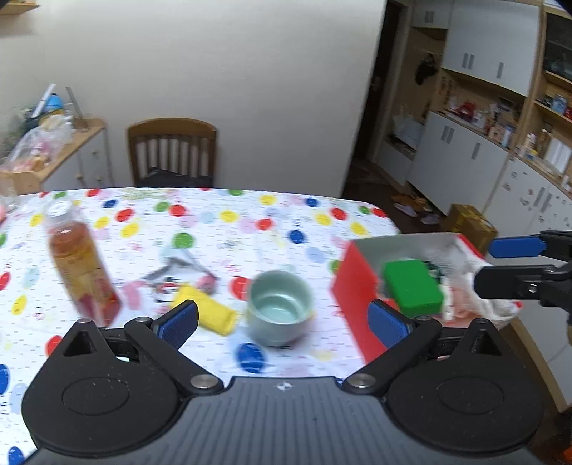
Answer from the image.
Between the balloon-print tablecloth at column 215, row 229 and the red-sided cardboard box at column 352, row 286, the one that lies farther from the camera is the balloon-print tablecloth.
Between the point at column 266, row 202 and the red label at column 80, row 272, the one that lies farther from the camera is the point at column 266, row 202.
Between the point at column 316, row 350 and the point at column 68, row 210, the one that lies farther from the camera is the point at column 316, row 350.
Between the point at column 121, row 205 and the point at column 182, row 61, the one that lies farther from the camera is the point at column 182, row 61.
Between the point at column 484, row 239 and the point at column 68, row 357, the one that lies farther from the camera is the point at column 484, row 239.
